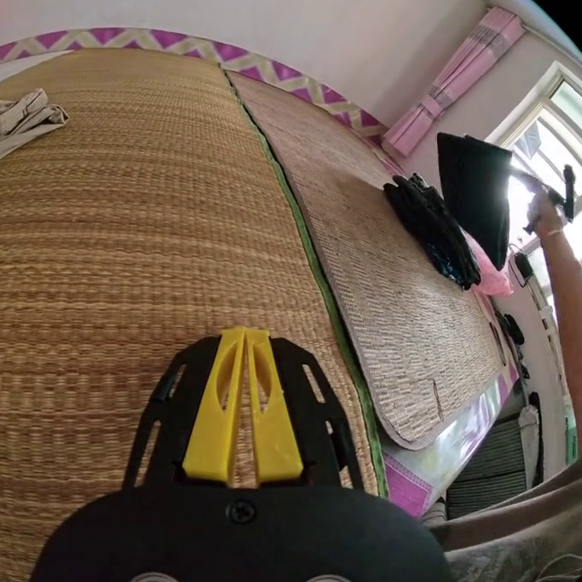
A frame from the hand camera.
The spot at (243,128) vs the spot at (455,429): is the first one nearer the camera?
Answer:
No
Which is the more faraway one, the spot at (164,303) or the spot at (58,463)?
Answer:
The spot at (164,303) is further away.
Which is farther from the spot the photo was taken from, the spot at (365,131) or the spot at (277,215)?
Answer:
The spot at (365,131), I'd say.
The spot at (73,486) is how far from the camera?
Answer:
9.3 cm.
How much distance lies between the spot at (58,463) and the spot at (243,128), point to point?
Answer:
Looks like 79.9 cm.
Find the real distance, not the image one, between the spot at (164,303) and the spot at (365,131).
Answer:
Somewhere around 289.1 cm.
